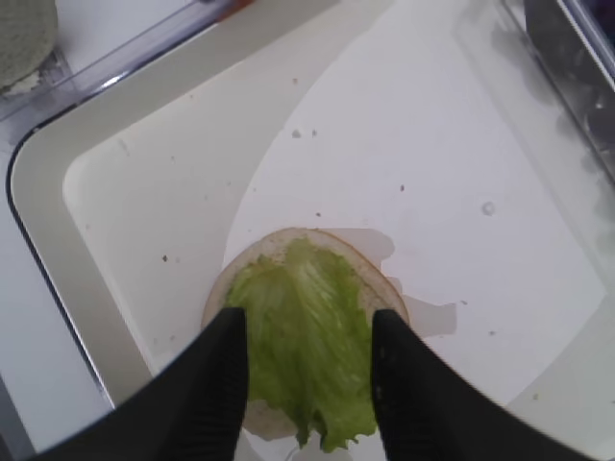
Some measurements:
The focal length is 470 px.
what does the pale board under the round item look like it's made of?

It looks like smooth white plastic.

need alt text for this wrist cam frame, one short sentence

A gripper's dark fingers hover over a leafy green piece on a round base on a white surface.

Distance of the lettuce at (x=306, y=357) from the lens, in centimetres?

around 18.2cm

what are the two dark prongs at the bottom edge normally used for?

gripping and picking things up

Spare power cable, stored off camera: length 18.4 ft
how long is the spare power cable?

18.4 ft

